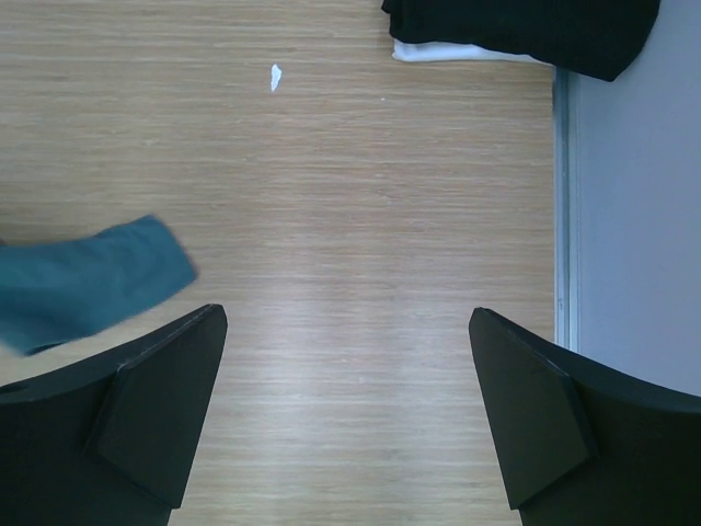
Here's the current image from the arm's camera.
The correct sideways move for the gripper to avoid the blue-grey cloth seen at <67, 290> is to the right.
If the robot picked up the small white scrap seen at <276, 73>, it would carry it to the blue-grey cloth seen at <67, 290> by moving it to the left in the frame.
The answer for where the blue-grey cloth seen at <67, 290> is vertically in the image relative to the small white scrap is down.
